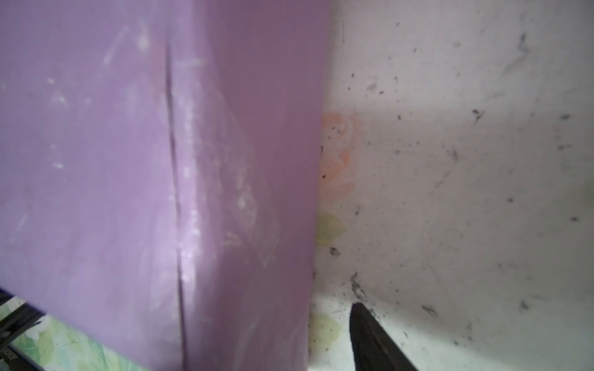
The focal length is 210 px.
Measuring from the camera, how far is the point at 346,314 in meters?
0.115

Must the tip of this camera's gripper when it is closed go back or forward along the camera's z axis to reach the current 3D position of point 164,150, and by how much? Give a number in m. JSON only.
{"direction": "back", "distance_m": 0.044}

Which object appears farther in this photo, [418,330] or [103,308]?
[418,330]

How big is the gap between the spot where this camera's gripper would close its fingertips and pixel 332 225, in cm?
4.6

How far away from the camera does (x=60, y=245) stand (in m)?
0.066

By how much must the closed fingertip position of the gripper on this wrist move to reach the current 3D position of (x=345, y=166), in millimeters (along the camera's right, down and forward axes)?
(28, -65, 12)

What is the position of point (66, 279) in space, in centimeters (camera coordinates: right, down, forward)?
(-7.3, 2.5, 6.8)

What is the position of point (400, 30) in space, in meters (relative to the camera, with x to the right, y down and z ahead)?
(0.048, -0.069, 0.092)

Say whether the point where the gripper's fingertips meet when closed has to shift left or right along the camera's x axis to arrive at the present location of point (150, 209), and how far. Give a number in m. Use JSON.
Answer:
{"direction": "left", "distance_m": 0.035}

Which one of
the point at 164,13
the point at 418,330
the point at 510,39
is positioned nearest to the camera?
the point at 164,13

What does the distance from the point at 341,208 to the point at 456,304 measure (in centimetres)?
6.6

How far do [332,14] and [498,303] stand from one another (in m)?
0.145

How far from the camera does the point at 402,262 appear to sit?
0.334 ft

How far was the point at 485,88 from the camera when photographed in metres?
0.084

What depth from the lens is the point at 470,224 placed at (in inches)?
3.58

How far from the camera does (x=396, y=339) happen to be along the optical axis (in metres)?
0.107

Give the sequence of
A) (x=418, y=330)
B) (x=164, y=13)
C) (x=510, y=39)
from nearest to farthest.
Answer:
(x=164, y=13)
(x=510, y=39)
(x=418, y=330)

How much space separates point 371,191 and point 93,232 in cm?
10.7

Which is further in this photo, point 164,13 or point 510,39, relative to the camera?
point 510,39

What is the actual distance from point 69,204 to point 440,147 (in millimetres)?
138

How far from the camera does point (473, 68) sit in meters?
0.085

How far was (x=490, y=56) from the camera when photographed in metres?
0.083

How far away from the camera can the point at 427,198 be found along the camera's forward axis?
0.095m

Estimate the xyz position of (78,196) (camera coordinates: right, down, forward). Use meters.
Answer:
(-0.062, 0.000, 0.061)

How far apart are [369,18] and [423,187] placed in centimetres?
7.7

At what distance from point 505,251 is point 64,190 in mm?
162

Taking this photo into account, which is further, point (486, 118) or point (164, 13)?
point (486, 118)
